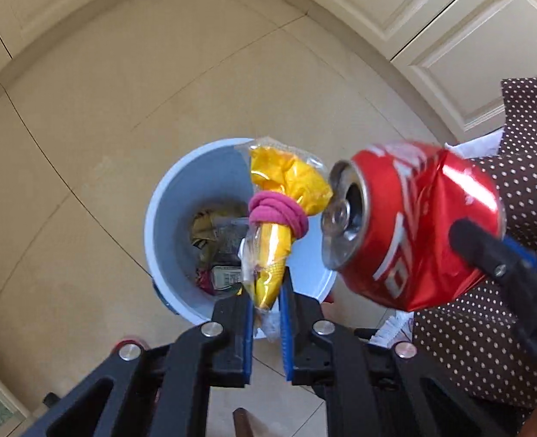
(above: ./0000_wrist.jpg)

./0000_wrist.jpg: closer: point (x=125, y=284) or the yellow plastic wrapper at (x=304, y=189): The yellow plastic wrapper at (x=304, y=189).
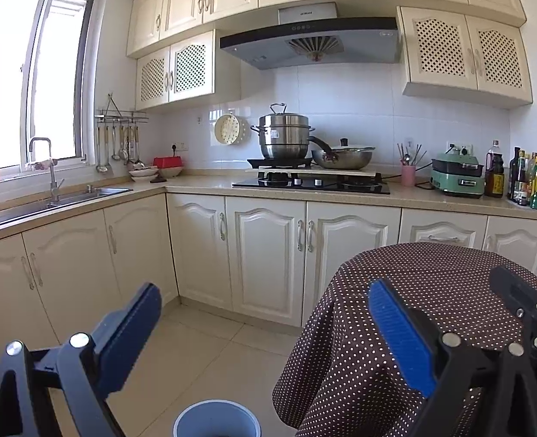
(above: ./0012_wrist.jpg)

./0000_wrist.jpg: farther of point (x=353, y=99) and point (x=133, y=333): Point (x=353, y=99).
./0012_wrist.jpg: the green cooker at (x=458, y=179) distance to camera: 0.946 m.
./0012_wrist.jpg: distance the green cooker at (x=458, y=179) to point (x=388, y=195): 0.357 m.
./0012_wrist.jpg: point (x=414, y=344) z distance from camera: 0.079 m.
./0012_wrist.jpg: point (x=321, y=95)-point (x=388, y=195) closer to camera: Point (x=388, y=195).
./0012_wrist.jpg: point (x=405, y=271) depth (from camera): 0.554 m.
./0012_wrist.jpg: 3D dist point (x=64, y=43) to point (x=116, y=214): 1.393 m.
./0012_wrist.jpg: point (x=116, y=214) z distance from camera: 1.127 m.
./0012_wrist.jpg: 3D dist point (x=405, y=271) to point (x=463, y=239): 0.600 m.
